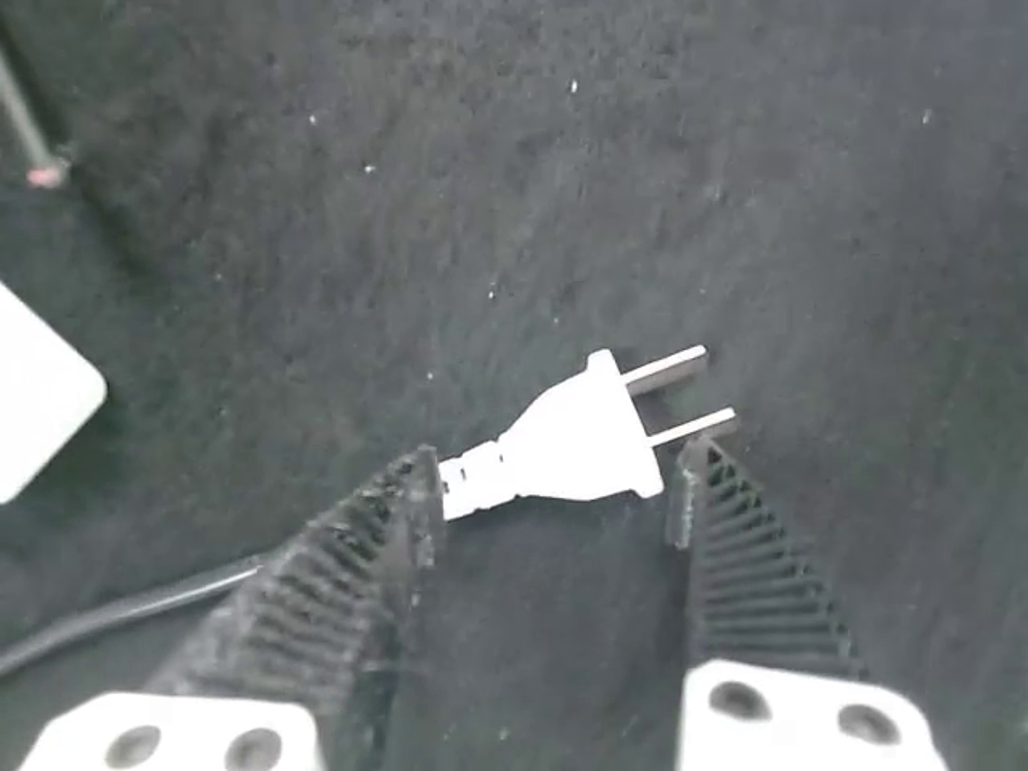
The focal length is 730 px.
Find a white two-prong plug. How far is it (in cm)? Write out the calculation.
Location: (579, 439)
Opposite edges: (579, 373), (593, 500)
Span in the image = sqrt((593 - 579)**2 + (500 - 373)**2) = 128 px
Physical span ~ 2.3 cm
Distance from the camera = focal length * physical span / span in the image = 730 * 2.3 / 128 = 13.1 cm
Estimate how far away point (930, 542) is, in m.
0.141
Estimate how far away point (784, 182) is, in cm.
13.1
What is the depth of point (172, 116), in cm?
12.2
